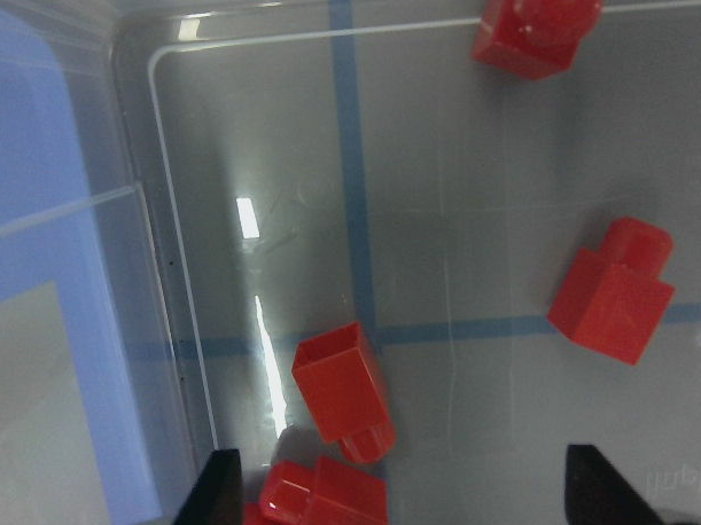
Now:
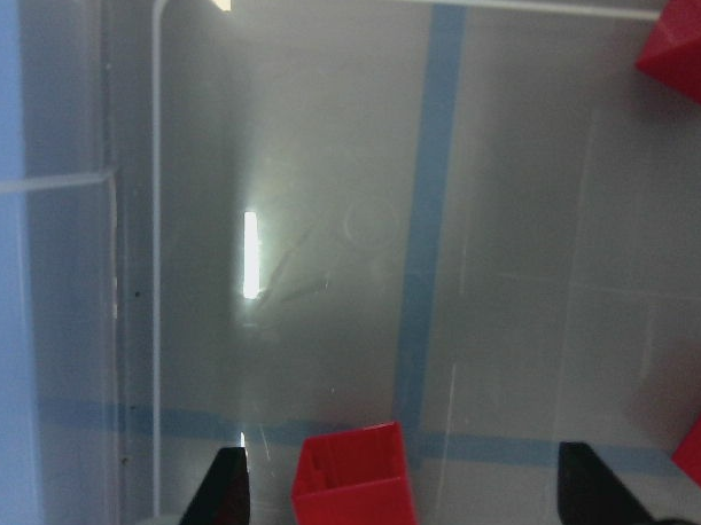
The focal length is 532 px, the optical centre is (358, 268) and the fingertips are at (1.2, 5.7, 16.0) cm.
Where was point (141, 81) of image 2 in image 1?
[148, 120]
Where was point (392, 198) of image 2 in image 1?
[328, 171]
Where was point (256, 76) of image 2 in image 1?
[222, 104]
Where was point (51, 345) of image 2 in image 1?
[124, 305]
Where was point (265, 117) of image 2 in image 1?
[233, 131]
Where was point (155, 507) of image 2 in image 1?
[208, 408]
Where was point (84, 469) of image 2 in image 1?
[157, 386]
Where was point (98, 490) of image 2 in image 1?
[168, 400]
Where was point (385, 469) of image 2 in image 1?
[348, 345]
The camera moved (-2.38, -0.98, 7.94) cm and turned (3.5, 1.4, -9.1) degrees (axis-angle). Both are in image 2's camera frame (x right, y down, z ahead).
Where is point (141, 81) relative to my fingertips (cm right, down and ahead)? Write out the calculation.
Match in image 1: (148, 120)
Lens distortion: small
Without the rotation = (148, 120) rotated by (-3.5, -1.4, 9.1) degrees = (160, 121)
Disparity in y = 121 - 81 = 40 px
Pixels from centre = 121 - 268 = -147 px
Depth = (focal length × move down - pixels from centre × move ahead) / disparity = (532 × (-0.98) - (-147) × 7.94) / 40 = (-521.36 - (-1167.18)) / 40 = 645.82 / 40 = 16.1 cm
Right of the camera = (x - centre x) × depth / focal length = (141 - 358) × 16.1 / 532 = -6.6 cm
Down from the camera = (y - centre y) × depth / focal length = (81 - 268) × 16.1 / 532 = -5.7 cm
Offset = (right, down, depth) - fingertips = (-6.6, -5.7, 16.1) - (1.2, 5.7, 16.0) = (-7.8, -11.4, 0.1) cm
Between the fingers? no
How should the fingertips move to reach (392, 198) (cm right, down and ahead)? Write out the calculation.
Match in image 1: (328, 171)
Lens distortion: small
Without the rotation = (328, 171) rotated by (-3.5, -1.4, 9.1) degrees = (328, 200)
Disparity in x = 328 - 392 = -64 px
Pixels from centre = 328 - 358 = -30 px
Depth = (focal length × move right - pixels from centre × move ahead) / disparity = (532 × (-2.38) - (-30) × 7.94) / (-64) = (-1266.16 - (-238.2)) / (-64) = -1027.96 / (-64) = 16.1 cm
Right of the camera = (x - centre x) × depth / focal length = (392 - 358) × 16.1 / 532 = 1.0 cm
Down from the camera = (y - centre y) × depth / focal length = (198 - 268) × 16.1 / 532 = -2.1 cm
Offset = (right, down, depth) - fingertips = (1.0, -2.1, 16.1) - (1.2, 5.7, 16.0) = (-0.2, -7.8, 0.1) cm
Between the fingers? no
